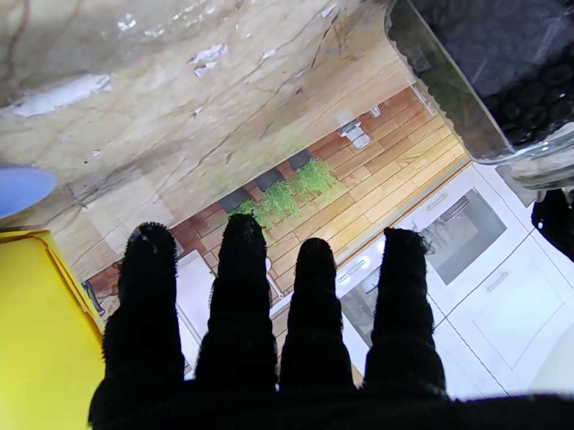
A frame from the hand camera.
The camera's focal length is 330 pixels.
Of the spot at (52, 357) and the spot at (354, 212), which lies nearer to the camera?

The spot at (52, 357).

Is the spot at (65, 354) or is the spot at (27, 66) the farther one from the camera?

The spot at (65, 354).

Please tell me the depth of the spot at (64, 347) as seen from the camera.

15.6 cm.

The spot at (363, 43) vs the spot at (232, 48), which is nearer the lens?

The spot at (232, 48).

